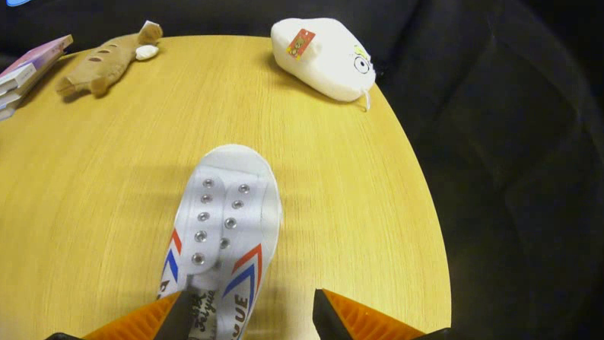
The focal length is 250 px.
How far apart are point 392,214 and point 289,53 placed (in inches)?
10.96

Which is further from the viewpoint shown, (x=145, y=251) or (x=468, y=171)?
(x=468, y=171)

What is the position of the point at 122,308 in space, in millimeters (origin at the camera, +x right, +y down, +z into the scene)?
(-146, 132, 137)

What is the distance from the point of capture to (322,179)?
28.1 cm

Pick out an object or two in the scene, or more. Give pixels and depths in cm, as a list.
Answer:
- bench (82, 202): 19.0 cm

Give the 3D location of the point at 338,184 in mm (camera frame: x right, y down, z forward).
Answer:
(42, 18, 282)

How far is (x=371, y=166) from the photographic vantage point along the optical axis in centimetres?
31.7

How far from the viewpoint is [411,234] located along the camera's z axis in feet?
0.85

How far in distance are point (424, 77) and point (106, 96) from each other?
2.701 feet

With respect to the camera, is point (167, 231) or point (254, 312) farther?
point (167, 231)

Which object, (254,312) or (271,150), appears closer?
(254,312)

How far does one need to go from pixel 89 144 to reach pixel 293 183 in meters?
0.28

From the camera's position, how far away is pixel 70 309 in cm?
11.3

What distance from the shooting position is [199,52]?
18.19 inches

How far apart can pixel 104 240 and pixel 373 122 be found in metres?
0.41

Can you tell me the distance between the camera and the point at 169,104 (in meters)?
0.32

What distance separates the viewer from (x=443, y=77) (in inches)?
23.94

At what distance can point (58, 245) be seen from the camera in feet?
0.49
